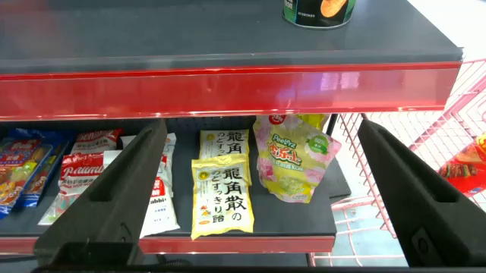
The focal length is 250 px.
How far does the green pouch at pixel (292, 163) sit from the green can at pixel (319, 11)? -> They're about 29.2 cm apart.
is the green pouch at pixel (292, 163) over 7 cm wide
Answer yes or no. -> yes
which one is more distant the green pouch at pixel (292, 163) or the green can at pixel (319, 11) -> The green pouch, by depth.
